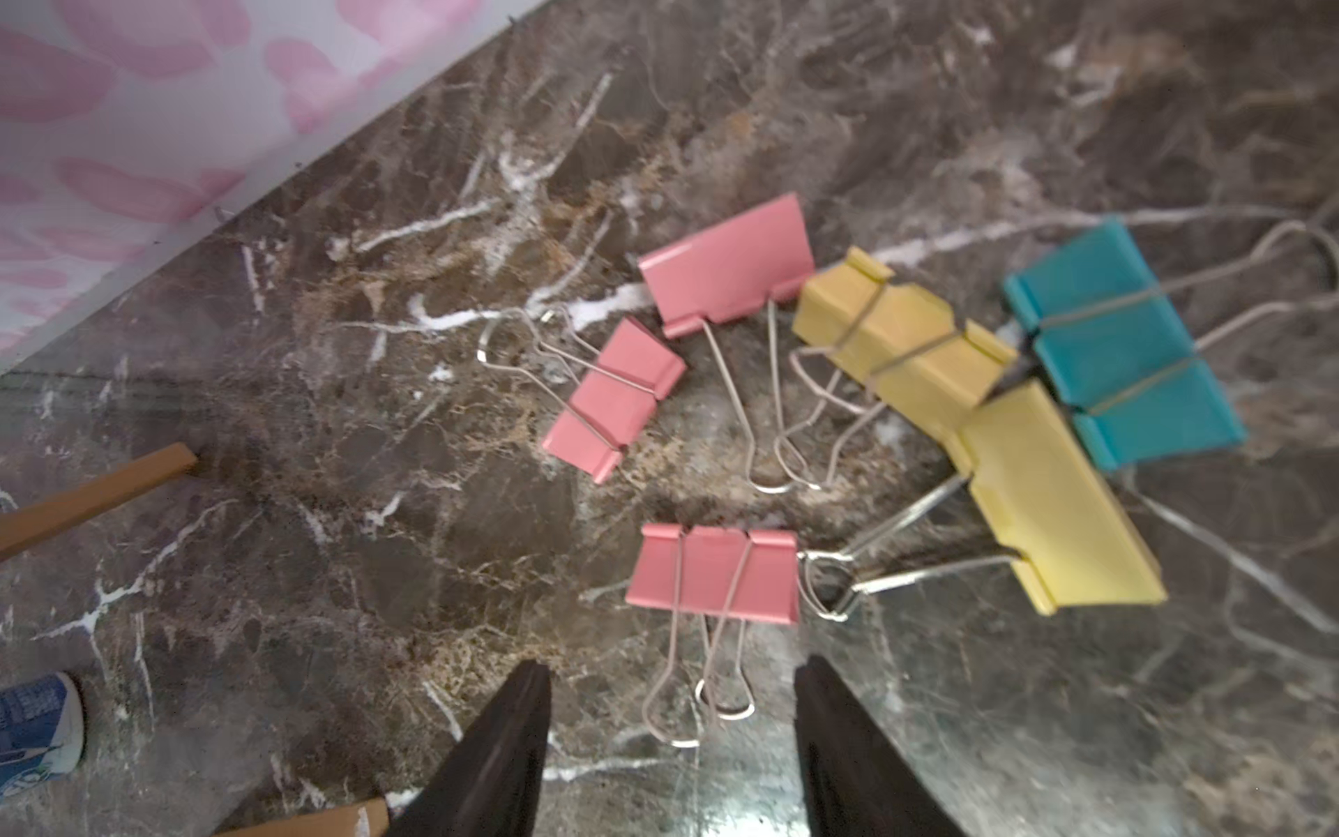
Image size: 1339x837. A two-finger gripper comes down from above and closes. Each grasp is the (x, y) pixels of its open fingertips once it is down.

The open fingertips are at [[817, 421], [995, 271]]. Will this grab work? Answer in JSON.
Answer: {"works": true}

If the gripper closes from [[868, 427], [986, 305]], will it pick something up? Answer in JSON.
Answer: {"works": true}

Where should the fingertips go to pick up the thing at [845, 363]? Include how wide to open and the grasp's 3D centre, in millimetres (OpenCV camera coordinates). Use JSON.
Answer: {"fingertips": [[852, 425], [1008, 315]], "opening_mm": 47, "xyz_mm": [73, -12, 131]}

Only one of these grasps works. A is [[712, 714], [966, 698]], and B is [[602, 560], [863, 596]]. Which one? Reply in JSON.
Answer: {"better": "B", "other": "misses"}

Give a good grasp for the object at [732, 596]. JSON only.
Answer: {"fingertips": [[607, 575], [855, 561]]}

